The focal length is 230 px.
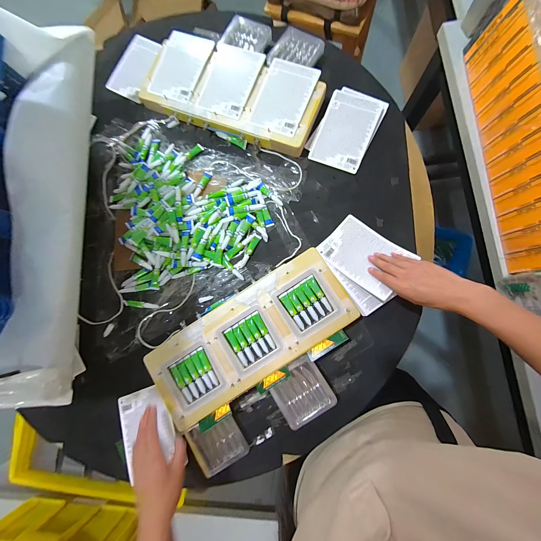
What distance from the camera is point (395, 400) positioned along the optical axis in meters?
0.45

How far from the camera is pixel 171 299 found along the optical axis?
52.4 cm

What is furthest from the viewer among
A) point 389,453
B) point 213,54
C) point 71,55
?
point 213,54

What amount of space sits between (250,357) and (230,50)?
709 mm

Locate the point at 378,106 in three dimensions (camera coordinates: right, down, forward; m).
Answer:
(0.240, -0.366, 0.509)

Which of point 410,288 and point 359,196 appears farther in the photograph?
point 359,196

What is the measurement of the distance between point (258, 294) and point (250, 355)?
0.12 metres

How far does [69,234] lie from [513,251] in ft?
2.68

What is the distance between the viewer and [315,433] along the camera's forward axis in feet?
1.59

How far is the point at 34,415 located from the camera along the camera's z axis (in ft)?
1.66

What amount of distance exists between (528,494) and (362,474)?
141mm

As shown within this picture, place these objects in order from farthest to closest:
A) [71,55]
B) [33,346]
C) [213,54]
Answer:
[213,54] → [71,55] → [33,346]

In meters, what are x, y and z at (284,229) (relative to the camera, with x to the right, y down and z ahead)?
(0.031, -0.094, 0.520)

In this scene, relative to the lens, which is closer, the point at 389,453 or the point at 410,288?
the point at 389,453

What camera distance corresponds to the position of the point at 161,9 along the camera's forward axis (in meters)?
1.36

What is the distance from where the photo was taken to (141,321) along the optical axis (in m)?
0.52

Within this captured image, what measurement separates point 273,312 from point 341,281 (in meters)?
0.16

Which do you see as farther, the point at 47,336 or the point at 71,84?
the point at 71,84

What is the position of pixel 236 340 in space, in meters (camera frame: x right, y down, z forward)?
(-0.069, 0.142, 0.465)

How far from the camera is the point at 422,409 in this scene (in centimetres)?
41.9

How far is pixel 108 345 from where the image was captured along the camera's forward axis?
530mm

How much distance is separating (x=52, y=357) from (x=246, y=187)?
1.566 feet

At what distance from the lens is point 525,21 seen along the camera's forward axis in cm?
40.6
